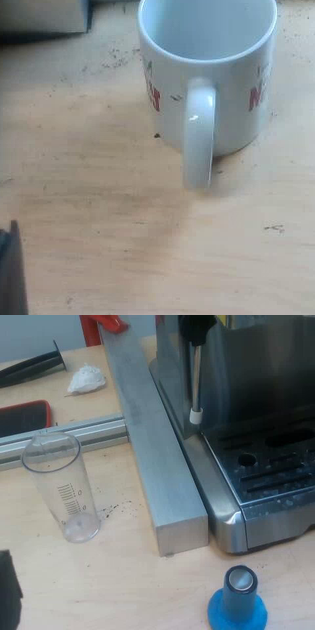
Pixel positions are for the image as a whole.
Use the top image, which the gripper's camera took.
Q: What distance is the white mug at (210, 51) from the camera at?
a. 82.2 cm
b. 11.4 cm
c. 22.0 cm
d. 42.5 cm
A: d
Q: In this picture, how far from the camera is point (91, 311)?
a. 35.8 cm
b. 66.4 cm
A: a
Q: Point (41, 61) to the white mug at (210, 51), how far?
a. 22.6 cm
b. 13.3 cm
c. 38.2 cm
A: b
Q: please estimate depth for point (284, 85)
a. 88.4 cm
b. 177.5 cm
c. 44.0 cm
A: c
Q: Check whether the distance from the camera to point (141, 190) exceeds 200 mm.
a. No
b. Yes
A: b
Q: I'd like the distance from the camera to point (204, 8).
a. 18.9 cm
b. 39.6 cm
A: b
